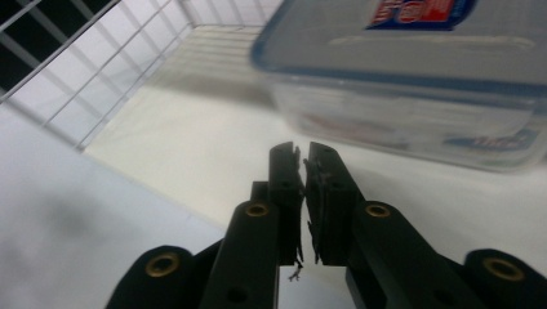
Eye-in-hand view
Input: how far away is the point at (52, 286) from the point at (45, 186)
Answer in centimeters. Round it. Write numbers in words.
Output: nine centimetres
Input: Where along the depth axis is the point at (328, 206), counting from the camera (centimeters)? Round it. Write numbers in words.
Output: eight centimetres
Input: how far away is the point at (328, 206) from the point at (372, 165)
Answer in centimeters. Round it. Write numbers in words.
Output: seven centimetres
